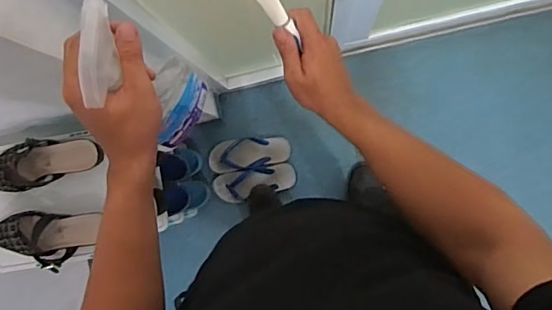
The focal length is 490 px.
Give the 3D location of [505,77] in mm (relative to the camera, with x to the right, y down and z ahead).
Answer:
(646, -220, 1424)

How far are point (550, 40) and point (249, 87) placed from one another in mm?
847

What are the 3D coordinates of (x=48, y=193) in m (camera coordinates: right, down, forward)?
(-0.414, 0.070, 0.878)

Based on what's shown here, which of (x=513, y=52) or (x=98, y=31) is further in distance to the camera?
(x=513, y=52)

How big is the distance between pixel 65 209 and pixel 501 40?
120.7 centimetres

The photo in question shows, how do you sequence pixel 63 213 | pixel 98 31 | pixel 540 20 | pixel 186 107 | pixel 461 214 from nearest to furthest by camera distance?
pixel 98 31 → pixel 461 214 → pixel 186 107 → pixel 63 213 → pixel 540 20

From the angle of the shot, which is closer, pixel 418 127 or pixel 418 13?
pixel 418 127

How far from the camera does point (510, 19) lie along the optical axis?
138.5 cm

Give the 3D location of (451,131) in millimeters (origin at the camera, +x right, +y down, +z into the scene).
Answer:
(506, -68, 1454)

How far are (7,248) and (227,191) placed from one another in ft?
2.261

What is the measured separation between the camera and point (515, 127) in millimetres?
1449

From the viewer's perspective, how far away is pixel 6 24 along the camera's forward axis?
466mm

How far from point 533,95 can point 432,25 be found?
0.350m

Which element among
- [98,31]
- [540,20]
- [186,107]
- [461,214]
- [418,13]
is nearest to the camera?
[98,31]

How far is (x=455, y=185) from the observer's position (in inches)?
18.31

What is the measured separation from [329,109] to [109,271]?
287mm

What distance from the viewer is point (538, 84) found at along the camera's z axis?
142.4 cm

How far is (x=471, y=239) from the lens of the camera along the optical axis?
44.3 cm

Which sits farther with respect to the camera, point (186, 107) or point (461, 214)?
point (186, 107)

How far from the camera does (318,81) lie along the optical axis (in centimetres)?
55.6

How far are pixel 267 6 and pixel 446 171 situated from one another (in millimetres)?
250

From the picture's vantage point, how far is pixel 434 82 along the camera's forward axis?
56.21 inches

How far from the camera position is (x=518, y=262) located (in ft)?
1.337
